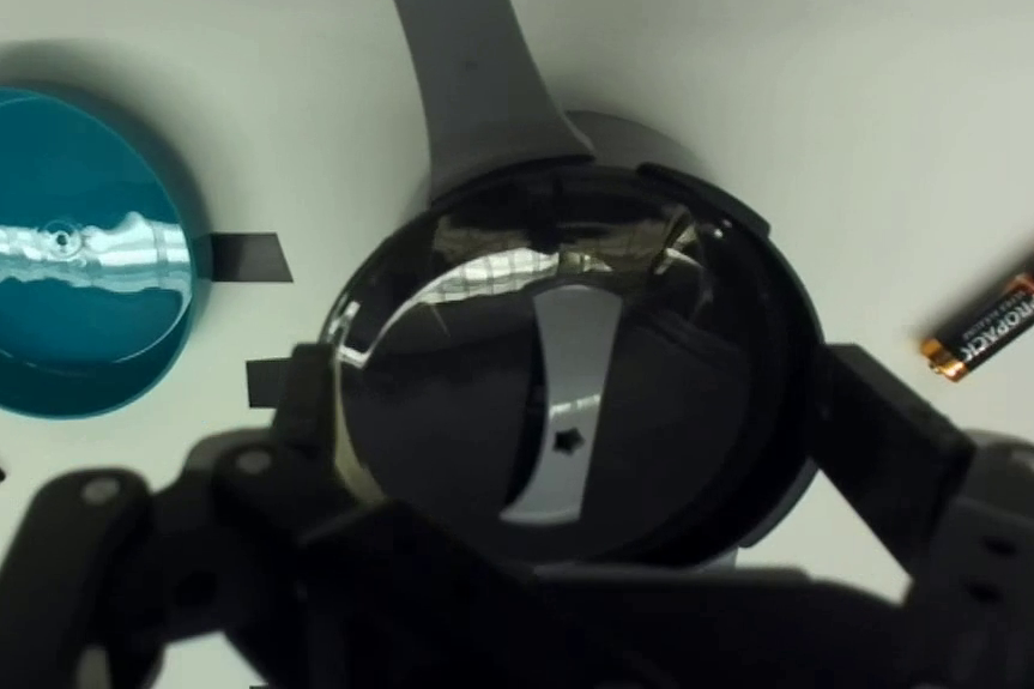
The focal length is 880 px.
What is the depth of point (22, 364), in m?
0.320
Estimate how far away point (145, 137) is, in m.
0.277
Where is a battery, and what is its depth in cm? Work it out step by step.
Location: (1011, 312)
Edges: (987, 284), (1025, 332)
Apparent span = √((1025 − 987)² + (332 − 284)²) = 61 px
Physical span ≈ 1.8 cm
Distance = focal length × physical span / apparent span = 880 × 1.8 / 61 = 26.0 cm
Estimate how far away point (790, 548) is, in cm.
30.9
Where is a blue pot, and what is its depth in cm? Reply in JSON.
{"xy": [46, 304], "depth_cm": 31.4}
